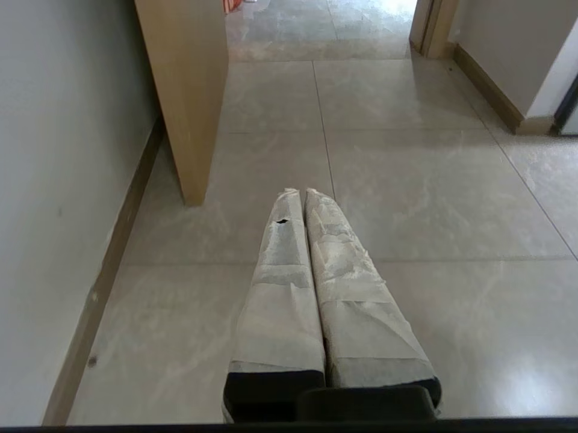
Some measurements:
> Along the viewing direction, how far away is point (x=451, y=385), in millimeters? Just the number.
821
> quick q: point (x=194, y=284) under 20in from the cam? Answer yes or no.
no
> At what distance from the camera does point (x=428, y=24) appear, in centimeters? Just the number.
186.3
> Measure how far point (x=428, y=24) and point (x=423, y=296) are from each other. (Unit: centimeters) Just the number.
143.6
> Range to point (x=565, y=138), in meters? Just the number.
1.463
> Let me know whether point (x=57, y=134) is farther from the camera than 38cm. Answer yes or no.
yes
